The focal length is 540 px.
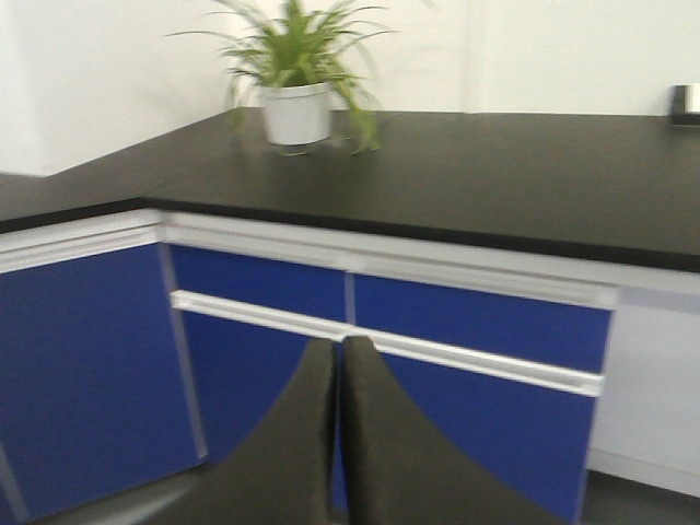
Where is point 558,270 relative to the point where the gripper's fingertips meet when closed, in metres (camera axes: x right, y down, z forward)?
(0.293, 0.014, 0.598)

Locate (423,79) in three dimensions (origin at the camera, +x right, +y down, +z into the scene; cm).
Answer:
(22.6, -41.7, 141.6)

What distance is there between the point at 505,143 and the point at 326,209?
18.31 inches

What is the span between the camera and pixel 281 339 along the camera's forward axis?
3.278 ft

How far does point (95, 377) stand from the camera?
3.559ft

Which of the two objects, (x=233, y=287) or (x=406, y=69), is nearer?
(x=233, y=287)

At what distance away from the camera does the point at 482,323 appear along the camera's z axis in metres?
0.81

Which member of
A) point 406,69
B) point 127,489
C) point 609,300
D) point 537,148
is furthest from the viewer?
point 406,69

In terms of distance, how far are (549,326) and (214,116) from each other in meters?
1.11

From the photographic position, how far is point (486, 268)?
77.1 centimetres

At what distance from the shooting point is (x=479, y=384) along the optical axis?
0.84 meters

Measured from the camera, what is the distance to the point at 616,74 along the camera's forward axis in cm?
123.9

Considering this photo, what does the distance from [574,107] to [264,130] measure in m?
0.76

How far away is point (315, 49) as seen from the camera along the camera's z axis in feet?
3.71

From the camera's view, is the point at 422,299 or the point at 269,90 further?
the point at 269,90

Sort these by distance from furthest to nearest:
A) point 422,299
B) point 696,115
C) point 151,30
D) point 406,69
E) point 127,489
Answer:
point 406,69, point 151,30, point 127,489, point 696,115, point 422,299

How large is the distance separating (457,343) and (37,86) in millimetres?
933

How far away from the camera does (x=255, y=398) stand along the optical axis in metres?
1.09

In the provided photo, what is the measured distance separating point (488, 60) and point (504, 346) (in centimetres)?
80.6

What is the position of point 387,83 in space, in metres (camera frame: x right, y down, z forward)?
(0.136, -0.419, 1.459)

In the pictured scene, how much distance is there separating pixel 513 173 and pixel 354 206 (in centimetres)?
29.6

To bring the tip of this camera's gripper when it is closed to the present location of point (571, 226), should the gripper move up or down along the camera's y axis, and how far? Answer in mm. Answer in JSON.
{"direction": "up", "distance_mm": 45}

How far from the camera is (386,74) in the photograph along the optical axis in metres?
1.45

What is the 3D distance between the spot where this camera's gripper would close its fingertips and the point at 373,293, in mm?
767

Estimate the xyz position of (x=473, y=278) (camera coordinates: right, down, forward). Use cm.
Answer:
(19.8, 5.9, 78.5)

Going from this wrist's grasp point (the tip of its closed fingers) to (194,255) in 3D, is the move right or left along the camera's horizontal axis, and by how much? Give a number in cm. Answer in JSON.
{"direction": "left", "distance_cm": 27.4}

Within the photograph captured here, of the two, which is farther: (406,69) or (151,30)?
(406,69)
